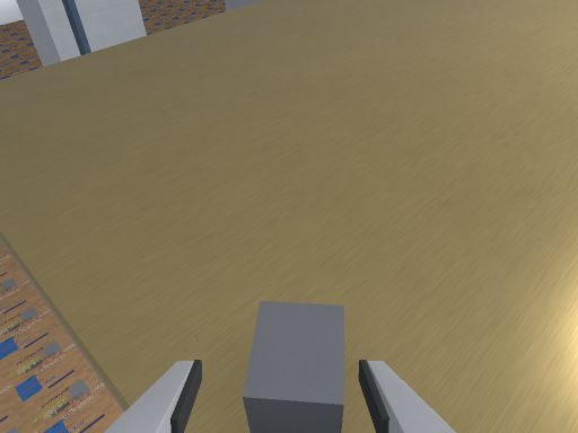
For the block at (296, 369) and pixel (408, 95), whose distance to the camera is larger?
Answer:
Pixel (408, 95)
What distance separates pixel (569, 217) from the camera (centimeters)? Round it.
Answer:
27 cm
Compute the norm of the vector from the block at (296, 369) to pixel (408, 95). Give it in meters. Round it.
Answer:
0.32 m
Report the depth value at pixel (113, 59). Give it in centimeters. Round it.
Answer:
51 cm
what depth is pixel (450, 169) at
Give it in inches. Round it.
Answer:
12 in
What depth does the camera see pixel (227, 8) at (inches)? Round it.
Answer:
51 in
